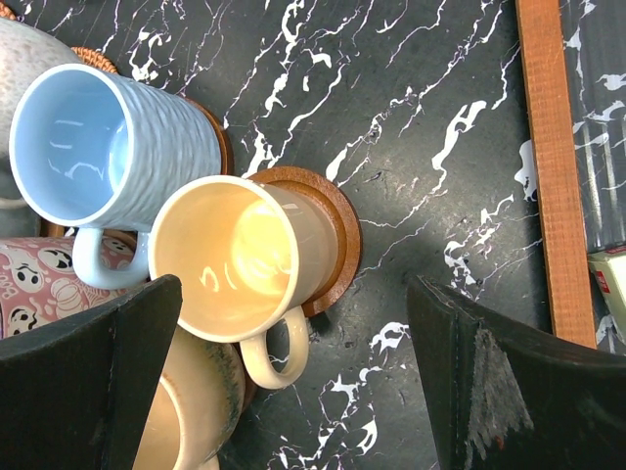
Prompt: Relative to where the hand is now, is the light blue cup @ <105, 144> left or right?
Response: left

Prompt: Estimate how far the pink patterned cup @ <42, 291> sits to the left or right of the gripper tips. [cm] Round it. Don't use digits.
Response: left fourteen centimetres

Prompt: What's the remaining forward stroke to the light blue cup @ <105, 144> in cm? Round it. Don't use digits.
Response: fourteen centimetres

